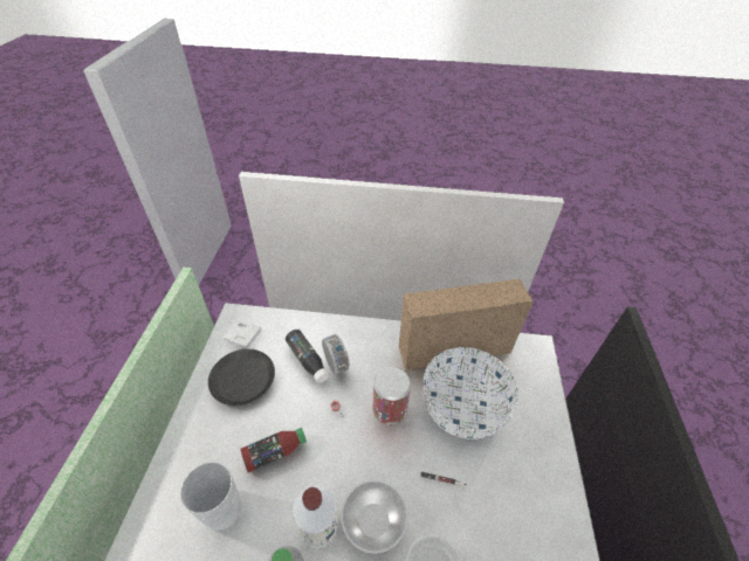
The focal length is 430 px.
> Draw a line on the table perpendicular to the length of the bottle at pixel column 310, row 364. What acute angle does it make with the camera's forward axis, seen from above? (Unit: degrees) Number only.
55
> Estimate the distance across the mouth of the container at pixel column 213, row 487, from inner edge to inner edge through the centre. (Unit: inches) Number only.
3.0
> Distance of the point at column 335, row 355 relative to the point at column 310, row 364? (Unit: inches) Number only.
2.6
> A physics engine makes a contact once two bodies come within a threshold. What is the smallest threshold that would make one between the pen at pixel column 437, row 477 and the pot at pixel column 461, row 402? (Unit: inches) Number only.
3.0
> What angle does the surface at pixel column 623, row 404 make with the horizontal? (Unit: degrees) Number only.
90
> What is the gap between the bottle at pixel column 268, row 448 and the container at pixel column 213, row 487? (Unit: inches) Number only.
1.2
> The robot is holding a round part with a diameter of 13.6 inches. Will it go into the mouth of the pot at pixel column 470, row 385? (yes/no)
no
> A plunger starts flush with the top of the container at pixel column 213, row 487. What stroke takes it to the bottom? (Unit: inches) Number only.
4.3
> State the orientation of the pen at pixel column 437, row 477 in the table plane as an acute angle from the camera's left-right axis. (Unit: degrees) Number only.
12
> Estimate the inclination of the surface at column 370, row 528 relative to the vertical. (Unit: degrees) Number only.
89
